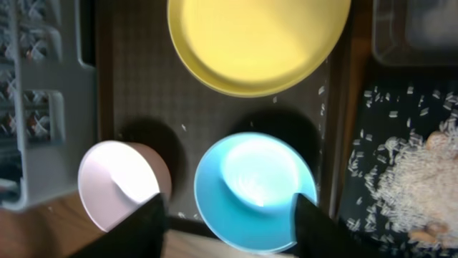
To touch the yellow plate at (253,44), the robot must shift its gripper 2.8 cm right, 4.9 cm up and 19.8 cm forward.
Laterally, the light blue bowl at (244,194) lies away from the gripper tips by 2.0 cm right.
The lateral offset of the white bowl at (123,174) from the gripper fingertips is 14.6 cm left.
